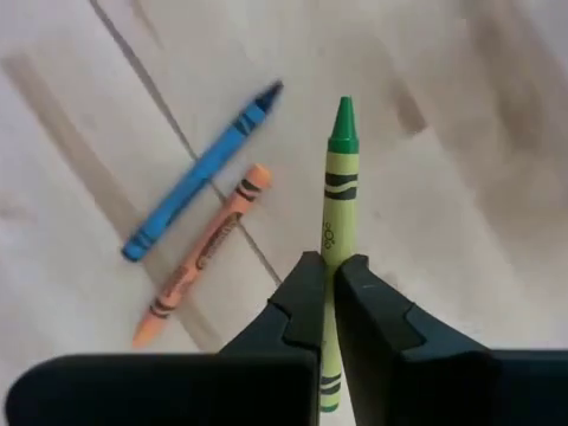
the orange crayon at (202, 256) observed depth ... 15.7 centimetres
depth to the blue crayon at (202, 172) ... 15.4 centimetres
more remote of pixel (471, 82) and the paper-wrapped shaft at (331, 251) ... Pixel (471, 82)
pixel (477, 39)-the green crayon at (337, 178) closer to camera ... The green crayon at (337, 178)
measured depth of pixel (557, 122) ... 15.0 centimetres
